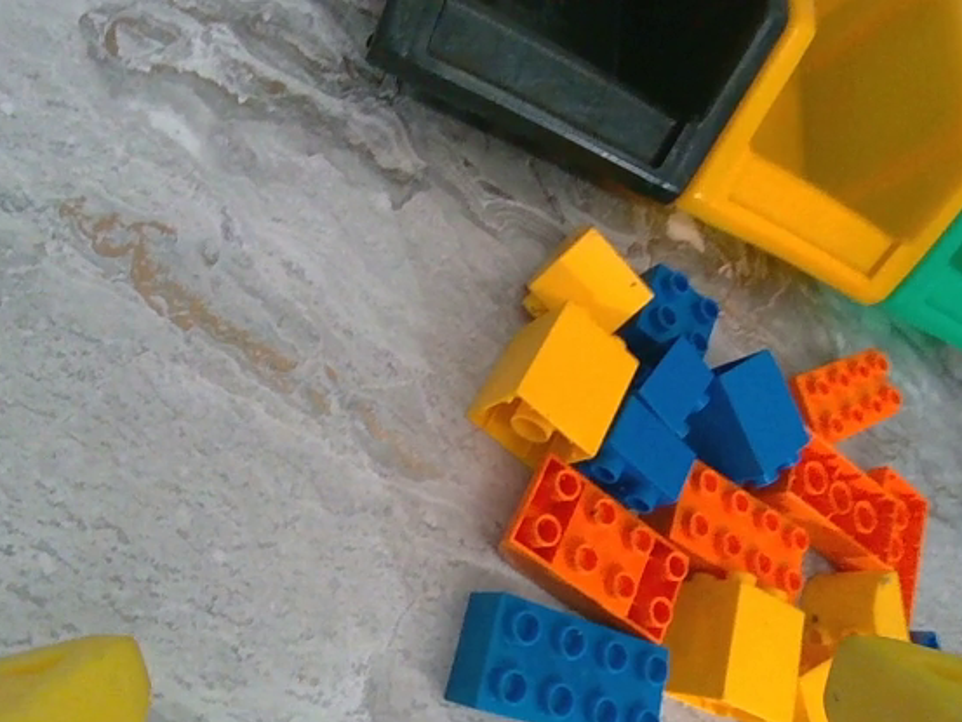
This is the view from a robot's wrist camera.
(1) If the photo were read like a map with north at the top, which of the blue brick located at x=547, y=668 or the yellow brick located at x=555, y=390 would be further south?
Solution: the blue brick
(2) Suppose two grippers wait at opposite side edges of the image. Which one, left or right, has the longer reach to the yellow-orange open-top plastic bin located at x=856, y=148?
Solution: left
